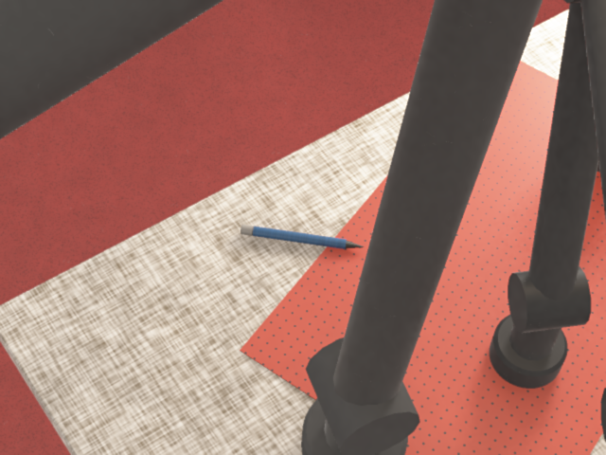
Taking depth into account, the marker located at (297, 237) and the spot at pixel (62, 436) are 0.3 m apart.
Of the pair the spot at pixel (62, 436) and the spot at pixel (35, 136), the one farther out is the spot at pixel (35, 136).
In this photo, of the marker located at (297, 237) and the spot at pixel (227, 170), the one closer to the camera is the marker located at (297, 237).
